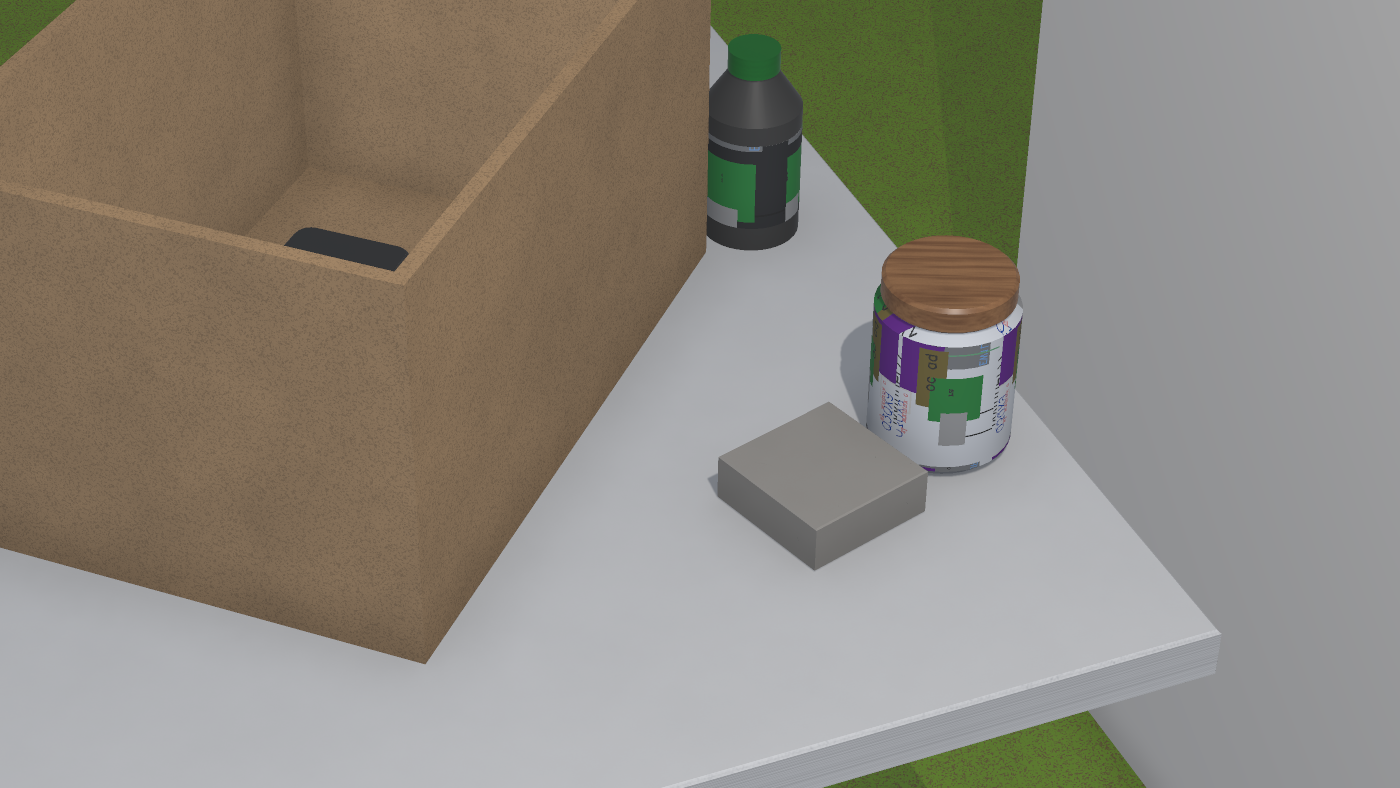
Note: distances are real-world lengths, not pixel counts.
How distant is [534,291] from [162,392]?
0.617 feet

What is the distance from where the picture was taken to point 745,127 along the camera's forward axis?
1.608m

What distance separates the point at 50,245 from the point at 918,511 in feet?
1.496

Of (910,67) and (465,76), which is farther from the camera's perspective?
(910,67)

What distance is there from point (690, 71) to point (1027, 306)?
27.56 inches

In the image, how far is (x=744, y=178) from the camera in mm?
1628

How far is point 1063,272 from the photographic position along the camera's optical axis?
83.59 inches

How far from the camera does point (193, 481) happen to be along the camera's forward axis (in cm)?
135.6

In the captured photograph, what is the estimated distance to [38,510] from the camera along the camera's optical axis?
140.8 centimetres

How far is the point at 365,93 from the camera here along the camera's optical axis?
5.476 feet

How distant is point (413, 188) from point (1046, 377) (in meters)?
0.667

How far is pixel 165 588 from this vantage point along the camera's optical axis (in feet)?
4.615

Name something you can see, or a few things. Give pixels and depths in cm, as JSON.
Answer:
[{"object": "jar", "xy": [945, 352], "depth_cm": 143.9}]

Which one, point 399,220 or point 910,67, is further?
point 910,67

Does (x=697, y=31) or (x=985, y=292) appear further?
(x=697, y=31)

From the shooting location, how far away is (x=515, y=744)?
1.327 metres

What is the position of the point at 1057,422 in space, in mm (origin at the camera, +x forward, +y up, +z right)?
(2190, -22, 273)

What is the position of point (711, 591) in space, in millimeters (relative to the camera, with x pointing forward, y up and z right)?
(1416, -98, 6)
